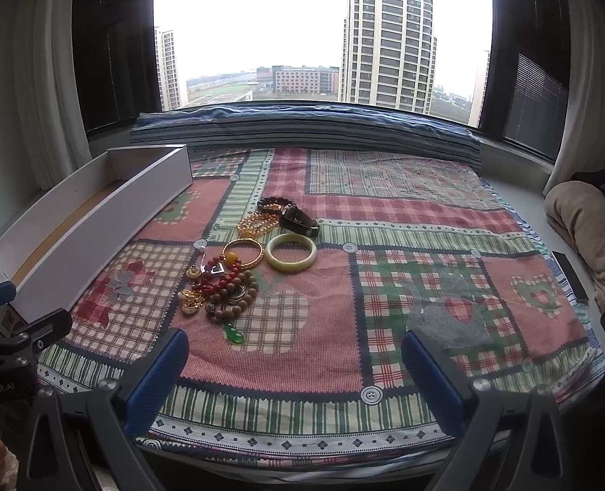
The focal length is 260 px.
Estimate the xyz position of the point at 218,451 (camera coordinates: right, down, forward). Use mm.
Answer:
(-77, 192, 174)

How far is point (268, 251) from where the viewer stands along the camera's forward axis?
384mm

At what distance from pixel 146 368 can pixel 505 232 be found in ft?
2.137

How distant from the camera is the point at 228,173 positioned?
0.609 m

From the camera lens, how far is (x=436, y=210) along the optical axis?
0.502 meters

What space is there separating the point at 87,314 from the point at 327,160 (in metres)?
0.643

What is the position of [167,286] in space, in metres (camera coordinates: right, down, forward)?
(-0.195, 0.059, 0.336)

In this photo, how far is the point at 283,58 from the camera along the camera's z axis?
2.331 feet

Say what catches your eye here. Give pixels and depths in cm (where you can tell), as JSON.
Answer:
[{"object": "green pendant", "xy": [233, 334], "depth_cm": 28.5}, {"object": "gold bangle", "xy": [243, 252]}, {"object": "folded blue striped blanket", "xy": [306, 124], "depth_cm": 69.9}, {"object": "dark watch", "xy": [300, 219], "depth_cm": 44.6}, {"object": "pale jade bangle", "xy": [291, 252]}, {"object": "plaid patchwork cloth", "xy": [424, 256], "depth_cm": 39.8}]

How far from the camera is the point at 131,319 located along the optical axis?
0.938ft

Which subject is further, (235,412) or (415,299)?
(415,299)

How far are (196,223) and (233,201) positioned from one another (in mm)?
96

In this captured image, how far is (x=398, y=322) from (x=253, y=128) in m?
0.658

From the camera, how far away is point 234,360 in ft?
0.854

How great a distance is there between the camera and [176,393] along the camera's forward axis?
21.6 centimetres

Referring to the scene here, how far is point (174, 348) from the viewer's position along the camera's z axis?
9.4cm

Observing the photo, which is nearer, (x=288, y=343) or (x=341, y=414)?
(x=341, y=414)

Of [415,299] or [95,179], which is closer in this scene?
[415,299]
